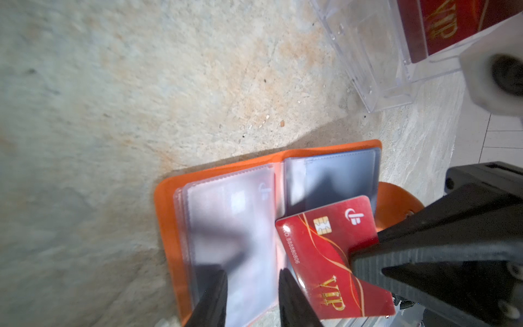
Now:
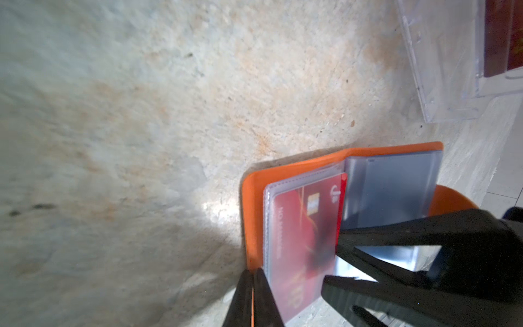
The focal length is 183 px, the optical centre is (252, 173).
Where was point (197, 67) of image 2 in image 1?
[47, 84]
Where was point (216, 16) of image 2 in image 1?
[62, 24]
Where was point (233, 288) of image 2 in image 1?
[162, 323]
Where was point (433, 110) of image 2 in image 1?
[374, 99]
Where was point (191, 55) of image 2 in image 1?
[33, 71]
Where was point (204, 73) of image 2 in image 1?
[58, 90]
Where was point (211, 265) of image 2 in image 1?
[124, 304]
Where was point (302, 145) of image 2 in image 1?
[221, 154]
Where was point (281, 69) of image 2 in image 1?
[174, 75]
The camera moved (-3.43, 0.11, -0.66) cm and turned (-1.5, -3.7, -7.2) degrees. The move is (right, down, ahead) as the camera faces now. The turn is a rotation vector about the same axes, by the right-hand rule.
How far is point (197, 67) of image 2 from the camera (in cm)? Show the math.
In image 1: (47, 84)
Lens distortion: small, but non-square pixels can throw off triangulation
Depth ≈ 6.3 cm
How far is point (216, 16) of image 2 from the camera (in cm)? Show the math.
In image 1: (62, 24)
Lens distortion: small, but non-square pixels can throw off triangulation
Depth ≈ 6.2 cm
